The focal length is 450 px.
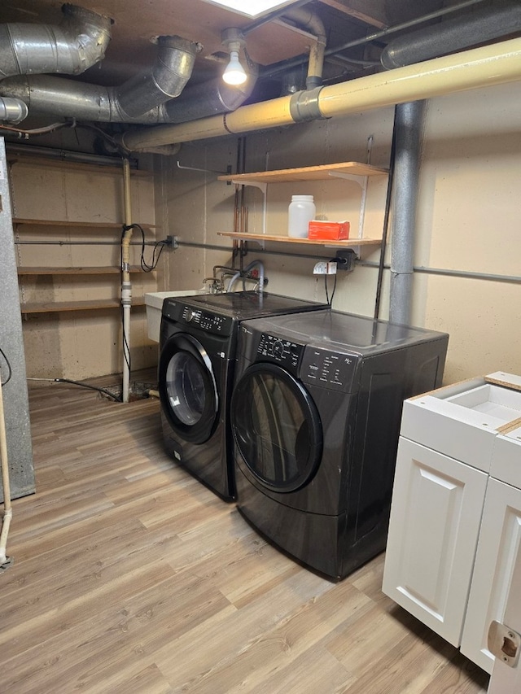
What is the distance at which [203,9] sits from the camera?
74.3 inches

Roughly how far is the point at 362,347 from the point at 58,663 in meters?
1.53

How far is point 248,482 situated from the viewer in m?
2.15

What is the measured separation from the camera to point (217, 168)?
3.50m

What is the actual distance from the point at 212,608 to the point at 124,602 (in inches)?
13.6

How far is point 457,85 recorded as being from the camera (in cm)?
164

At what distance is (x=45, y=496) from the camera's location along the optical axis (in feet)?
7.84

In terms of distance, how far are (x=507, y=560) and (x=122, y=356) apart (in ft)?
12.1

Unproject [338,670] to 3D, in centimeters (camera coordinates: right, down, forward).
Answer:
(26, 108, 149)

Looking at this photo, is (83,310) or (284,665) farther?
(83,310)

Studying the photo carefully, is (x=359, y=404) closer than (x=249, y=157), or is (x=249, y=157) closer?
(x=359, y=404)

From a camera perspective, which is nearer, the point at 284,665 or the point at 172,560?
the point at 284,665

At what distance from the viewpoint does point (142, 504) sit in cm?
236

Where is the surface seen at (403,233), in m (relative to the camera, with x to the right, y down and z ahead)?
(0.71, -0.56, 2.20)

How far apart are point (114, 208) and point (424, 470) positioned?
359cm

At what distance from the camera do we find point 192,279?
13.1 feet

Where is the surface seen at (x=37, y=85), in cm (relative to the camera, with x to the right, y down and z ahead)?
(-123, -144, 246)

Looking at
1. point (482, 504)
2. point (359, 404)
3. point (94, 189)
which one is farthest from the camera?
point (94, 189)

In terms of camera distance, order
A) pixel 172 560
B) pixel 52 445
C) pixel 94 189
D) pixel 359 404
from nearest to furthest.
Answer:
pixel 359 404, pixel 172 560, pixel 52 445, pixel 94 189

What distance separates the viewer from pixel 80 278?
13.1 feet

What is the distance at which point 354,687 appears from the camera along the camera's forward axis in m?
1.43

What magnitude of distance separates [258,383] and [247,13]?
144cm

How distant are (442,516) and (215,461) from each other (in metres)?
1.26
